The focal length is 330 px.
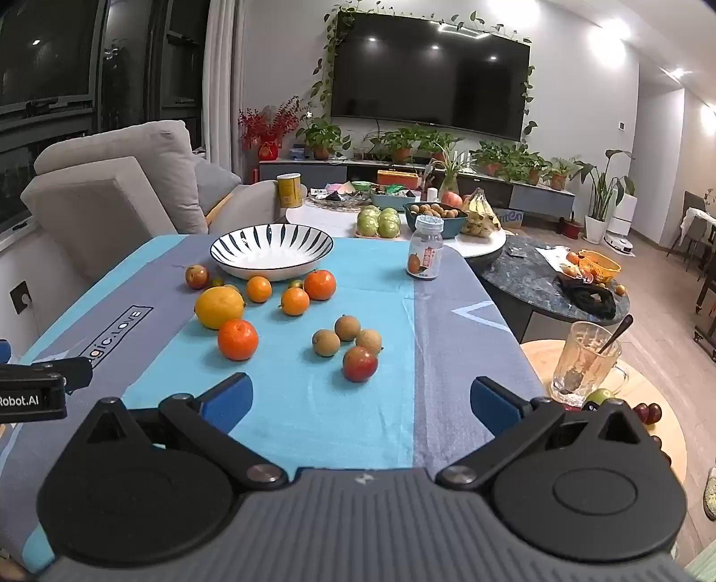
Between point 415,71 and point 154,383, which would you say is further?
point 415,71

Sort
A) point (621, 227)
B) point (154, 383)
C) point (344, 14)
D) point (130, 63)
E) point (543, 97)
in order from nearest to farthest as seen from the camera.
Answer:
point (154, 383), point (130, 63), point (344, 14), point (543, 97), point (621, 227)

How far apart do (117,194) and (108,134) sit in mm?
242

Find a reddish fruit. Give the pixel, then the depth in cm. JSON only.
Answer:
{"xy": [196, 276], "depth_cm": 40.3}

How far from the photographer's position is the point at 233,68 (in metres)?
2.00

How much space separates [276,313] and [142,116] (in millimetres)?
1999

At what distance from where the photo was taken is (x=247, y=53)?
2.08 meters

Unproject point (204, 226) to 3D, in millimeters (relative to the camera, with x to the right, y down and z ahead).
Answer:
(-437, -198, 839)

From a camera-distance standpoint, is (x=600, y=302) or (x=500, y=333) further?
(x=600, y=302)

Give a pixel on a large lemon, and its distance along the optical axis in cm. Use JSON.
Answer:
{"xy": [218, 307], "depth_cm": 32.4}

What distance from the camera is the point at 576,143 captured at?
2.49 metres

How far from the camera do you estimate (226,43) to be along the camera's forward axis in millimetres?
1776

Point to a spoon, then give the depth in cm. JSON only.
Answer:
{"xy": [616, 333], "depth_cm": 38.3}

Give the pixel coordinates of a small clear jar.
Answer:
(425,254)

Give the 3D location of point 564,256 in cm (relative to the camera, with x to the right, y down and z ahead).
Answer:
(75.2, -15.0, 106.1)

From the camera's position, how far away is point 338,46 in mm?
2105

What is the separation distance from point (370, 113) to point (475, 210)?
6.060 ft

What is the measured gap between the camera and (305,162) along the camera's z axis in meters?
2.41

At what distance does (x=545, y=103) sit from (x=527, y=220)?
1156 millimetres

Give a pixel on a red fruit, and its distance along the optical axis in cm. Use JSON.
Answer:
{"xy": [360, 364], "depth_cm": 28.3}

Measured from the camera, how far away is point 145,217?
617mm

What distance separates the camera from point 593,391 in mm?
384
